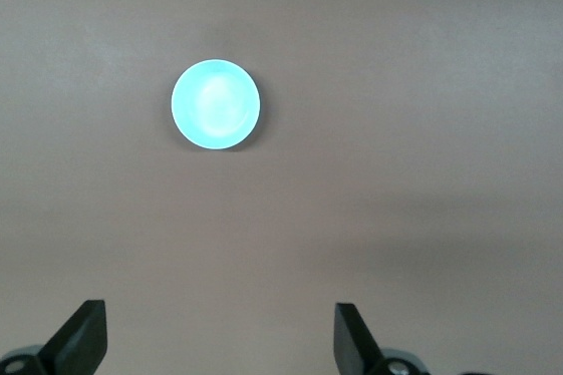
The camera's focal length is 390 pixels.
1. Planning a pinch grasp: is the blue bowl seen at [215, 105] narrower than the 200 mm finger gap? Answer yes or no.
yes
